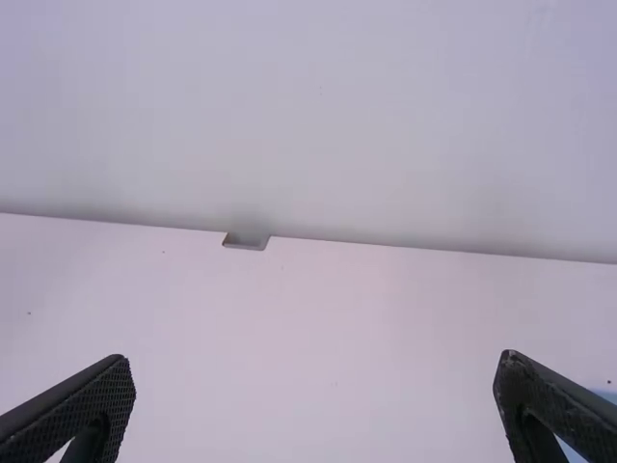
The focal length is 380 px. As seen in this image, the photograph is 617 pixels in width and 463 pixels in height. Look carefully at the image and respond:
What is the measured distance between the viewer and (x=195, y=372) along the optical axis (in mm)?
387

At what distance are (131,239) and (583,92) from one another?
58.9cm

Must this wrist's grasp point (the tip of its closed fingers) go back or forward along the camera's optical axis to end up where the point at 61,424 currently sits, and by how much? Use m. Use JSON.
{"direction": "back", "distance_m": 0.025}

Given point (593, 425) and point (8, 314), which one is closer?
point (593, 425)

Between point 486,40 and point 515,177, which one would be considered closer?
point 486,40

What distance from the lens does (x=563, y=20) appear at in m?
0.332

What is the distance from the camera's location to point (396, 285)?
1.503 ft

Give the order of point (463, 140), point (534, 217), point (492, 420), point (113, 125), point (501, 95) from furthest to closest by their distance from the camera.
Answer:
point (113, 125)
point (534, 217)
point (463, 140)
point (501, 95)
point (492, 420)

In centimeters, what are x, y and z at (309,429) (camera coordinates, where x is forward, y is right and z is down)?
(33.6, 0.0, 17.3)

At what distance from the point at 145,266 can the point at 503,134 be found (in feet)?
1.558

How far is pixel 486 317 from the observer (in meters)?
0.413

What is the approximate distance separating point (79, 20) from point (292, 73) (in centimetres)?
25.3

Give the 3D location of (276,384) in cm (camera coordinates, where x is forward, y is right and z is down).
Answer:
(37.1, -3.3, 14.6)

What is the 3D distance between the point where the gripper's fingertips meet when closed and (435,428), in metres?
0.290

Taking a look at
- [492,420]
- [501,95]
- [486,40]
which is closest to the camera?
[492,420]

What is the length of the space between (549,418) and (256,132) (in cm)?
44.3

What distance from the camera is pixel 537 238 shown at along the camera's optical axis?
18.82 inches

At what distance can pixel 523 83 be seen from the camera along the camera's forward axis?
1.216 ft

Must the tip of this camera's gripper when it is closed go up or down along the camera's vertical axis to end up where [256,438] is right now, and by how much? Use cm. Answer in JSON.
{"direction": "down", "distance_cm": 14.5}

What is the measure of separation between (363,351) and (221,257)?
23.9 cm

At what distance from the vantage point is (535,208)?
1.487 feet

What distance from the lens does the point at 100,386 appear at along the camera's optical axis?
0.082 metres

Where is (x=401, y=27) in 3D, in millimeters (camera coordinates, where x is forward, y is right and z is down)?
(362, 88, -201)

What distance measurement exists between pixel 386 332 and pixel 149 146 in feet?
1.294

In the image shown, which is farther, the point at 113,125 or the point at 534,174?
the point at 113,125

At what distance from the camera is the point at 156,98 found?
1.537ft

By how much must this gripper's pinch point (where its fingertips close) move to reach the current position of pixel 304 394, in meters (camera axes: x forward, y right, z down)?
(0.267, -0.006, 0.117)
